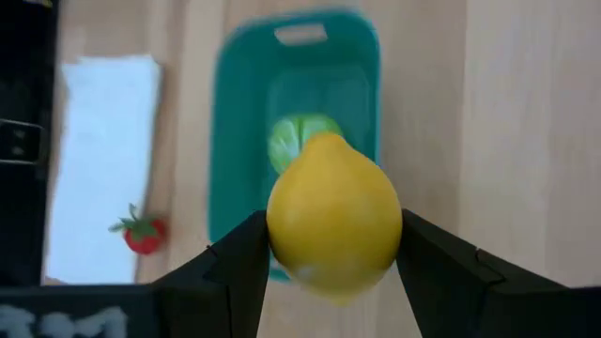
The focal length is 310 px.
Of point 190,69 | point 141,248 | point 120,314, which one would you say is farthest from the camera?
point 190,69

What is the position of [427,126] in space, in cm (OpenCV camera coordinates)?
(8.5, -3.0, 20.4)

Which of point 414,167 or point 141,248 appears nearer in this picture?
point 414,167

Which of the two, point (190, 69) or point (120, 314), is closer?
point (120, 314)

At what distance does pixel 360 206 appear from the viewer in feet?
0.27

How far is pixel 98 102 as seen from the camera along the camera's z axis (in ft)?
0.99

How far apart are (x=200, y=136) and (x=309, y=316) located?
6.92 inches

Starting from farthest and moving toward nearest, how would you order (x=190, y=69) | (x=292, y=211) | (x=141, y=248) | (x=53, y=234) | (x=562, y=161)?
(x=53, y=234) → (x=190, y=69) → (x=141, y=248) → (x=562, y=161) → (x=292, y=211)

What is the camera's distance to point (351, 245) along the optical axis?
0.08 m

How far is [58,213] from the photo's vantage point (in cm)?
32.2

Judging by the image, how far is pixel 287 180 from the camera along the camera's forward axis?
9.1 cm

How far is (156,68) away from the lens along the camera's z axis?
28.0 cm

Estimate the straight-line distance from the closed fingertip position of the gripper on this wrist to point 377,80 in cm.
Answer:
10.5

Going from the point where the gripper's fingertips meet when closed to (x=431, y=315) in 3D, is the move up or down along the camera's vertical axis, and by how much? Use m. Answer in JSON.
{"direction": "down", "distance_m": 0.019}

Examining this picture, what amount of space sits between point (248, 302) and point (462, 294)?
48 mm

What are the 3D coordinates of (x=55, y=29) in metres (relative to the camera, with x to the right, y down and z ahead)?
(-0.287, -0.164, 0.350)

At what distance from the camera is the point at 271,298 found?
9.42 inches

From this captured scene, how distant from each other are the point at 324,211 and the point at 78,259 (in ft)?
1.11

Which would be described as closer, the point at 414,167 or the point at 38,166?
the point at 414,167

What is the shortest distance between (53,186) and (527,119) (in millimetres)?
450

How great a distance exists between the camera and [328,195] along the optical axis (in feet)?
0.27

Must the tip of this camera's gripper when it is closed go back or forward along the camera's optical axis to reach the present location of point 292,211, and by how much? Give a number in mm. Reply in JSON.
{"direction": "back", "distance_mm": 24}

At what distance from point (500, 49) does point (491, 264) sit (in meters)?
0.18

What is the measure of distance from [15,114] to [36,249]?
15.5 cm

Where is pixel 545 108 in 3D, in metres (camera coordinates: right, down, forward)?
(0.146, -0.037, 0.181)

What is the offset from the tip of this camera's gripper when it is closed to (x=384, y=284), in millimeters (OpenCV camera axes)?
(47, 61, 100)

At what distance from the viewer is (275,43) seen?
0.652ft
